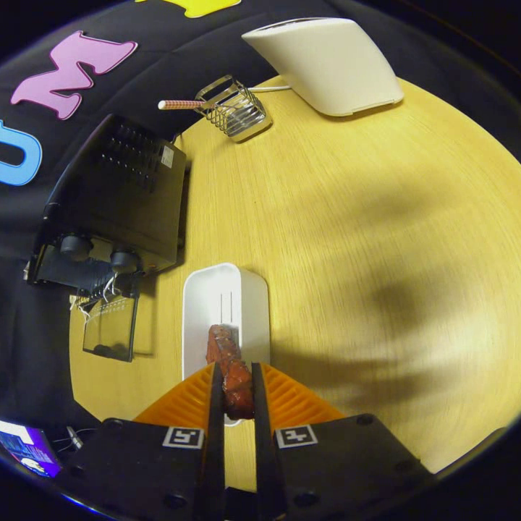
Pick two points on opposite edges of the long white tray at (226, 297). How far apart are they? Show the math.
True size ≈ 8.2 cm
Edges: (181, 321), (268, 318)
Size in pixels = √((268 - 181)² + (321 - 318)²) = 87 px
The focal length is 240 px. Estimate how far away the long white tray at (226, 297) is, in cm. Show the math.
Distance = focal length · true size / size in pixels = 240 · 8.2 / 87 = 22.6 cm
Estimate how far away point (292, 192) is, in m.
0.237
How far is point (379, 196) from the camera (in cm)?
17.2
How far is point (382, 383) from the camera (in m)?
0.130
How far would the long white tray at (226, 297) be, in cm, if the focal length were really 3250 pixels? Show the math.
Distance = focal length · true size / size in pixels = 3250 · 8.2 / 87 = 306.3 cm
